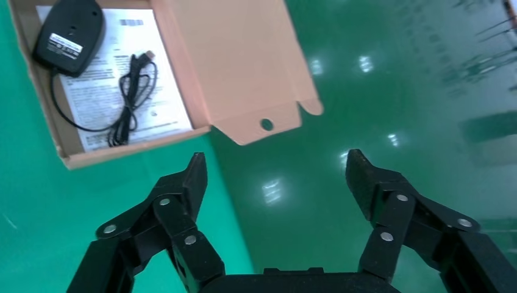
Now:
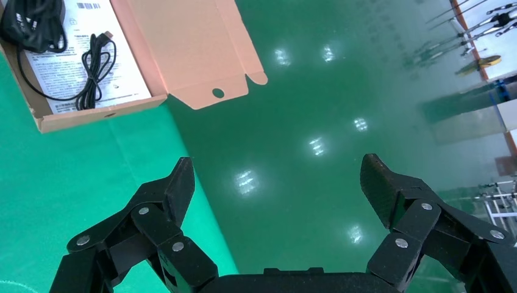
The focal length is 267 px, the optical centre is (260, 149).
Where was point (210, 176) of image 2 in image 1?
[250, 218]
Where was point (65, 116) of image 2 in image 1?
[95, 153]
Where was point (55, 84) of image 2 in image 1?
[88, 112]
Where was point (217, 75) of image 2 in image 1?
[266, 103]
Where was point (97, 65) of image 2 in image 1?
[135, 90]
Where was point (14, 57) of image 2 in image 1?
[47, 82]
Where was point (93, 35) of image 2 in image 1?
[133, 55]
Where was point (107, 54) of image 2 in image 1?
[147, 76]
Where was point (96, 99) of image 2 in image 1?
[131, 129]
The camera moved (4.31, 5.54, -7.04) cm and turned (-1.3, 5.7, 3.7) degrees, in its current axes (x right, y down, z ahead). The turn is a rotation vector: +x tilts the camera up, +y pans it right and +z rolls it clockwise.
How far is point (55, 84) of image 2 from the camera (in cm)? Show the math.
Match in image 1: (88, 112)
Lens distortion: small
Corrected for the turn = (88, 112) rotated by (1.3, -5.7, -3.7) degrees = (45, 116)
Parallax in y = 116 - 84 = 32 px
Pixels from centre = 116 - 149 = -33 px
Depth = (focal length * move down - pixels from centre * move ahead) / parallax = (267 * 5.54 - (-33) * (-7.04)) / 32 = (1479.18 - 232.32) / 32 = 1246.86 / 32 = 39.0 cm
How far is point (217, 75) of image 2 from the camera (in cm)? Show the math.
Match in image 1: (266, 103)
Lens distortion: small
Corrected for the turn = (266, 103) rotated by (1.3, -5.7, -3.7) degrees = (236, 97)
Parallax in y = 97 - 75 = 22 px
Pixels from centre = 97 - 149 = -52 px
Depth = (focal length * move down - pixels from centre * move ahead) / parallax = (267 * 5.54 - (-52) * (-7.04)) / 22 = (1479.18 - 366.08) / 22 = 1113.1 / 22 = 50.6 cm
